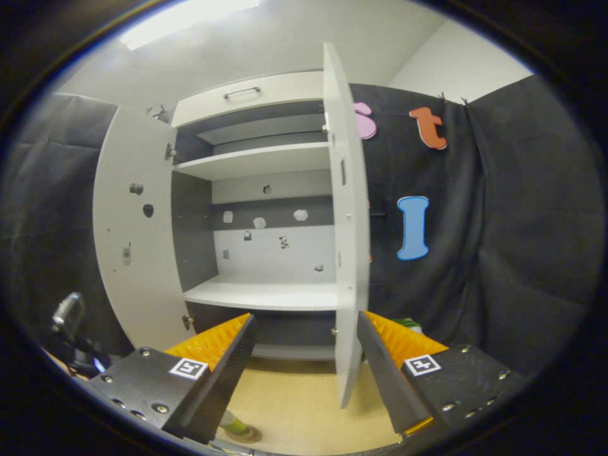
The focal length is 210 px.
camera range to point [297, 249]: 787 mm.
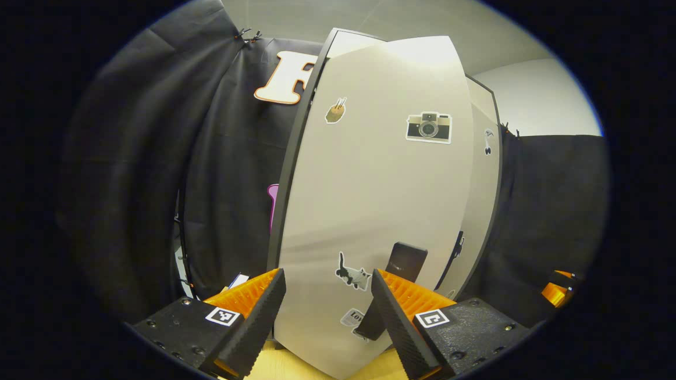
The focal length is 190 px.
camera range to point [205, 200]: 557 mm.
